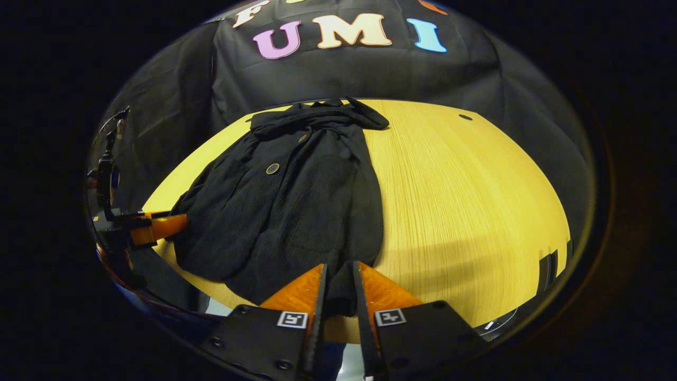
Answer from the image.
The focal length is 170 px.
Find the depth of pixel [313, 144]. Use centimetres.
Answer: Maybe 27.7 cm.
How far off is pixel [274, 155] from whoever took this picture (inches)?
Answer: Somewhere near 11.0 in.
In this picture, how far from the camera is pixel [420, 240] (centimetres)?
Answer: Somewhere near 15.6 cm.
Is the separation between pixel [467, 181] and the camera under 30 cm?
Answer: Yep
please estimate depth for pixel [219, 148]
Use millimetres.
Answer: Approximately 389 mm.
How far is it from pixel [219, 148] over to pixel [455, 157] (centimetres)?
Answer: Approximately 56.6 cm.
